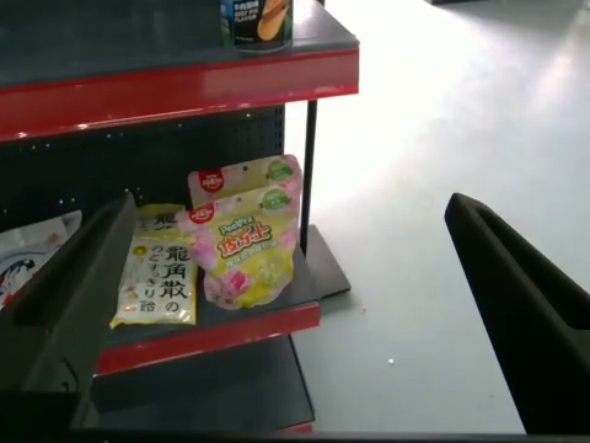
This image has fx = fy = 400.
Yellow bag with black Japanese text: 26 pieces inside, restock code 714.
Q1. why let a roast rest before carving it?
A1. so it keeps its juices

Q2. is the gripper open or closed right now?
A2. The gripper is open, with its two fingers spread wide apart.

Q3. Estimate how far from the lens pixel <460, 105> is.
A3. Close to 219.5 centimetres.

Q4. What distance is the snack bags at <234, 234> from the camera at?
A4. The depth is 56.9 centimetres.

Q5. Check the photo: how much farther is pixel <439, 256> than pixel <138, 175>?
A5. Close to 79.0 centimetres.

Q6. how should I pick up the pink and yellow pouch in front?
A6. Pinch it gently by its top edge so you don't crush what's inside.

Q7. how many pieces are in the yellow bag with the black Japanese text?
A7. 26 pieces

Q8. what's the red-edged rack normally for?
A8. displaying and storing goods

